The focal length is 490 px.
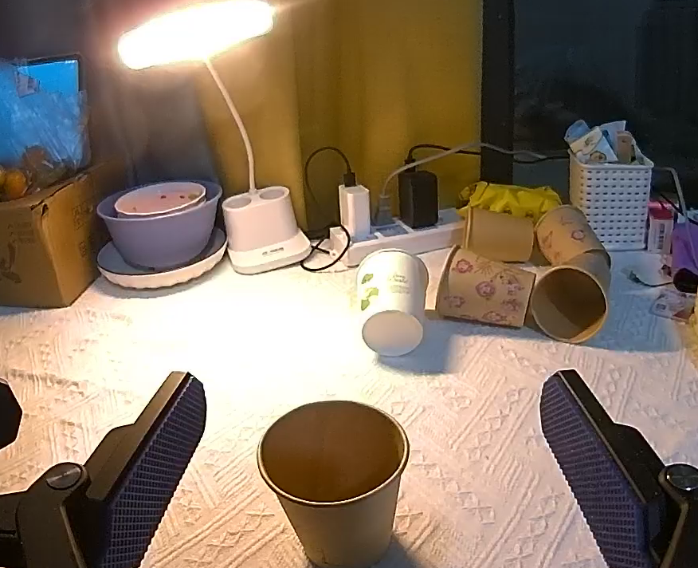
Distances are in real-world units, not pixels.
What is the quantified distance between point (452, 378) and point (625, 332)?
0.177m

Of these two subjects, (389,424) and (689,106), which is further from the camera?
(689,106)

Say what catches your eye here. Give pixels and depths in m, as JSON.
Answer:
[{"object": "brown paper cup", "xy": [336, 489], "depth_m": 0.269}, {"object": "lit desk lamp", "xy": [197, 34], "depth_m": 0.413}, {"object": "white cup", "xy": [394, 301], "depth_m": 0.412}]

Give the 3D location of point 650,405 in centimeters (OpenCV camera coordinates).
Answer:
(23.1, 10.0, 32.2)

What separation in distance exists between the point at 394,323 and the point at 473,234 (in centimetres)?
18.7

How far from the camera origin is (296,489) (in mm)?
253

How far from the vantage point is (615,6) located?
2.014ft

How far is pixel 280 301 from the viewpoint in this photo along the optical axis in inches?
20.78

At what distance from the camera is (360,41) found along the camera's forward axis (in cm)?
55.0

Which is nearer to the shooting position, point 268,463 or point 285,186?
point 268,463

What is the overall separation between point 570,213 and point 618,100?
1.109 ft

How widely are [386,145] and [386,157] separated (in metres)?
0.016

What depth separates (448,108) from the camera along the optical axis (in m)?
0.578

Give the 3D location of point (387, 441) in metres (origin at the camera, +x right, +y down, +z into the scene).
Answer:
(0.019, 0.081, 0.244)

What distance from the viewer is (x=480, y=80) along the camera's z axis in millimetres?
563

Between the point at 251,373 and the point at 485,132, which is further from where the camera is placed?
the point at 485,132

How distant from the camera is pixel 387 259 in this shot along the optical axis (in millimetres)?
454

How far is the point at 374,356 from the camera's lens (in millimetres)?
432
